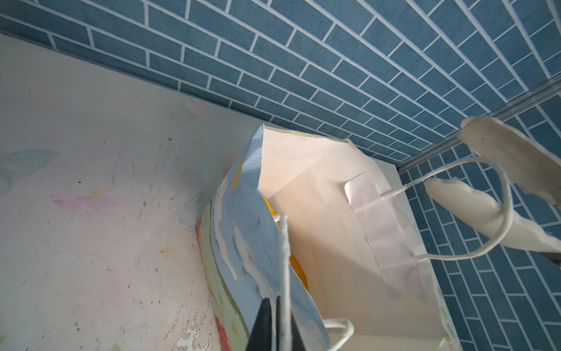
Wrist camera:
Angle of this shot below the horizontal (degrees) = 47
